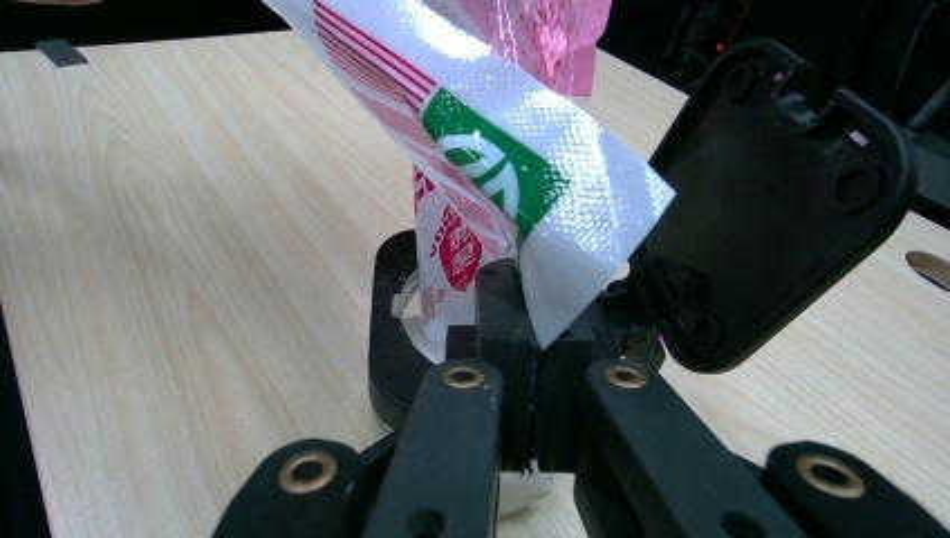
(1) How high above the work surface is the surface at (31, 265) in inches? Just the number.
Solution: 0.0
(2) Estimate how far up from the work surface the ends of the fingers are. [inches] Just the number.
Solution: 4.5
